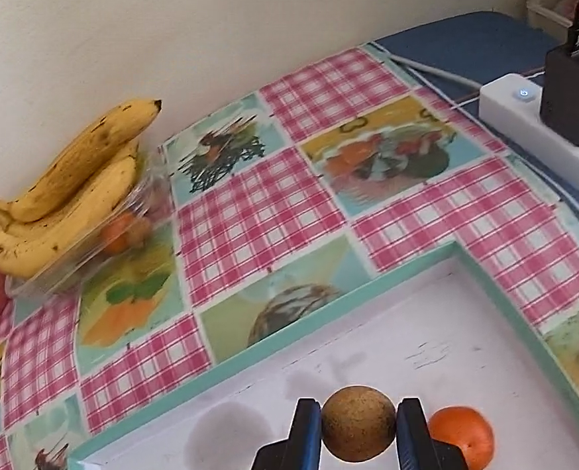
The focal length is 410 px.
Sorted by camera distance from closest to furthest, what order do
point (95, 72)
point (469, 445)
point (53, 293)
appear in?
point (469, 445)
point (53, 293)
point (95, 72)

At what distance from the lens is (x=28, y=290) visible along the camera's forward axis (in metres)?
0.30

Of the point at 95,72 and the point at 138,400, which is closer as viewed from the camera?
the point at 138,400

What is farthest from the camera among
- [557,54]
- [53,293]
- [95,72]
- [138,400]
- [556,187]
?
[95,72]

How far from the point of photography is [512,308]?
17.5cm

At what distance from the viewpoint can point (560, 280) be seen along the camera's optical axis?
0.658 feet

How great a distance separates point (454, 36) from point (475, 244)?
0.980ft

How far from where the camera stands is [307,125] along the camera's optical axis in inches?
14.49

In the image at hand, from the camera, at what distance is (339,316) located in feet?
0.72

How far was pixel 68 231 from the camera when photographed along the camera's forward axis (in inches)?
12.00

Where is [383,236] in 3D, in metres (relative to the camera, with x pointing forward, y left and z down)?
(0.255, -0.060, 0.001)

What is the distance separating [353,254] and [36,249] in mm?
263

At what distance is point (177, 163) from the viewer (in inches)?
16.15

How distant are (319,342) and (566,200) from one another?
0.19m

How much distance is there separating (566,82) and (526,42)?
8.70 inches

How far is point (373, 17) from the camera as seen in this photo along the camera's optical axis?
0.42 meters

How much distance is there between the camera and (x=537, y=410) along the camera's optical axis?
0.532ft

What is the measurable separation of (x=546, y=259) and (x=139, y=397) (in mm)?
284

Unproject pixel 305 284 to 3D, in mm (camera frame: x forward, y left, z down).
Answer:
(255, -10, 31)

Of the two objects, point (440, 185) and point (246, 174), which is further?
point (246, 174)

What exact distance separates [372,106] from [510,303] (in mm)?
236

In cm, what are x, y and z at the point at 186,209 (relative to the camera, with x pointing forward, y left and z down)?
(35.7, 9.2, -2.5)
